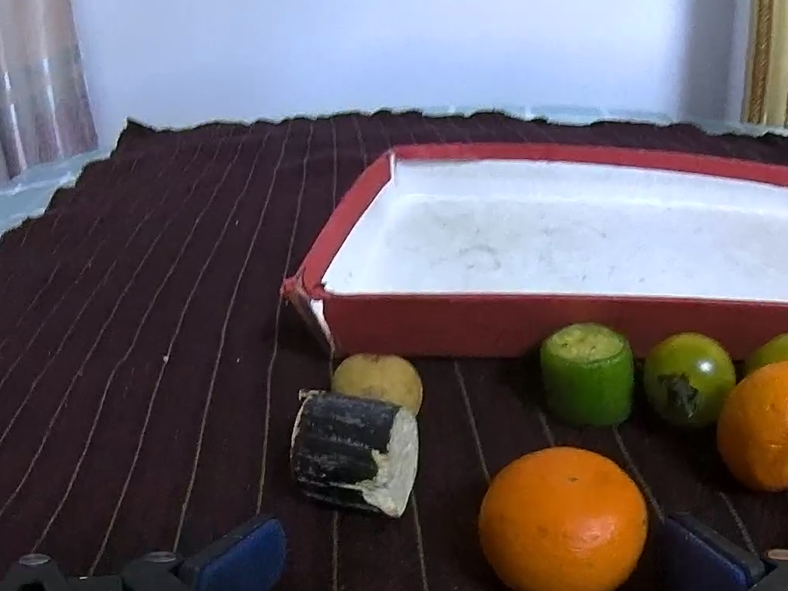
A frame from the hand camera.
Prompt: Which horizontal direction in the frame leads the small brown fruit at x=378, y=381 to the red tray at x=634, y=328?
Response: Right.

Prompt: With fingers that open to 1 centimetre, is the green cut cylinder at x=585, y=385 too wide for the gripper to close around it? Yes or no?
Response: Yes.

Prompt: Hey, how would you shift the green cut cylinder at x=585, y=385 so it ends up where the red tray at x=634, y=328 is? Use the camera's left/right, up/down and forward/back. [centimetres]
Response: Right by 2.2 centimetres, up by 2.1 centimetres and forward by 1.7 centimetres.

